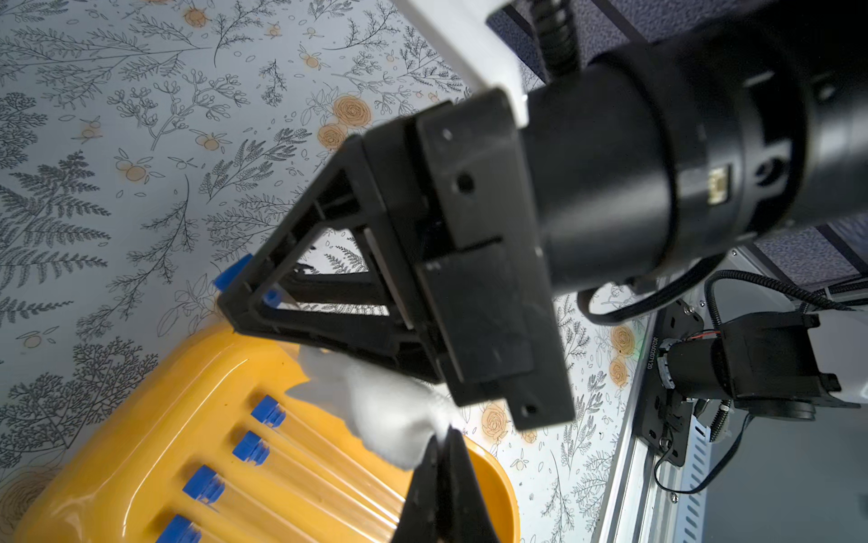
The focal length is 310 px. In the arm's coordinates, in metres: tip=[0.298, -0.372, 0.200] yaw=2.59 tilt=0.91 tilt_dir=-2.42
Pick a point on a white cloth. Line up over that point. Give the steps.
White cloth: pixel (396, 421)
Where the gripper would land: (364, 418)
Gap right in the picture ≈ -0.016 m, after correcting for the viewing angle (in raw pixels, the point is right of the landing spot)
Gap up in the picture ≈ 0.007 m
Picture right, in the arm's axes = (cos(yaw), sin(yaw)) = (cos(2.59), sin(2.59)) = (-0.852, 0.524)
Picture up, in the arm's axes = (-sin(yaw), cos(yaw)) = (-0.524, -0.852)
Move = gap right × picture right + gap up × picture up = -0.016 × (-0.852, 0.524) + 0.007 × (-0.524, -0.852) = (0.010, -0.014) m
New position = tip + move = (0.298, -0.372) + (0.010, -0.014) = (0.308, -0.386) m
Length of the move = √(0.010² + (-0.014)²) = 0.017 m
Already lined up (within 0.02 m)? 0.017 < 0.02, so yes
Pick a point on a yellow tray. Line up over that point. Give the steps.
Yellow tray: pixel (115, 496)
Where the gripper would land: (364, 418)
Gap right in the picture ≈ -0.140 m
Gap up in the picture ≈ -0.034 m
Picture right, in the arm's axes = (cos(yaw), sin(yaw)) = (cos(2.59), sin(2.59)) = (-0.852, 0.524)
Picture up, in the arm's axes = (-sin(yaw), cos(yaw)) = (-0.524, -0.852)
Move = gap right × picture right + gap up × picture up = -0.140 × (-0.852, 0.524) + (-0.034) × (-0.524, -0.852) = (0.137, -0.044) m
New position = tip + move = (0.298, -0.372) + (0.137, -0.044) = (0.435, -0.416) m
Length of the move = √(0.137² + (-0.044)²) = 0.144 m
Already lined up (within 0.02 m)? 0.144 ≥ 0.02, so no
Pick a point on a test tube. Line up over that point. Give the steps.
Test tube: pixel (206, 487)
Where the gripper would land: (364, 418)
Gap right in the picture ≈ -0.097 m
Gap up in the picture ≈ -0.034 m
Picture right, in the arm's axes = (cos(yaw), sin(yaw)) = (cos(2.59), sin(2.59)) = (-0.852, 0.524)
Picture up, in the arm's axes = (-sin(yaw), cos(yaw)) = (-0.524, -0.852)
Move = gap right × picture right + gap up × picture up = -0.097 × (-0.852, 0.524) + (-0.034) × (-0.524, -0.852) = (0.100, -0.022) m
New position = tip + move = (0.298, -0.372) + (0.100, -0.022) = (0.398, -0.394) m
Length of the move = √(0.100² + (-0.022)²) = 0.102 m
Already lined up (within 0.02 m)? 0.102 ≥ 0.02, so no
